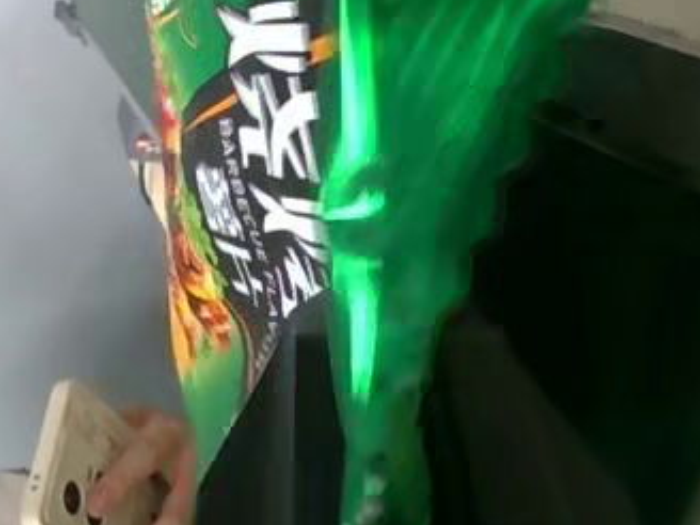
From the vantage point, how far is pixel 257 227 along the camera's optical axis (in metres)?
0.115

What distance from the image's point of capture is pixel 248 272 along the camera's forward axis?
0.122 meters

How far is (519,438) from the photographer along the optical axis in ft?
0.225

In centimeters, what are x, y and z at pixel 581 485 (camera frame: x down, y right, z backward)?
(1.7, 1.8, -6.7)

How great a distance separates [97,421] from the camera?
16.76 inches

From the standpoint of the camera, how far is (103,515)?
16.47 inches

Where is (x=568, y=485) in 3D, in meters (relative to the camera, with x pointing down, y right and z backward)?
(0.017, 0.017, -0.066)

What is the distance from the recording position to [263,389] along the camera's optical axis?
0.075 m

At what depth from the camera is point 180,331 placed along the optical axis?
0.167m

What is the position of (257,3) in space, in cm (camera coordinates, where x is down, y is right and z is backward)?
(-3.0, -1.1, -9.7)

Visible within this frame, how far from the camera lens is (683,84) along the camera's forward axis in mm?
104

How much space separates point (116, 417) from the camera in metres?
0.440
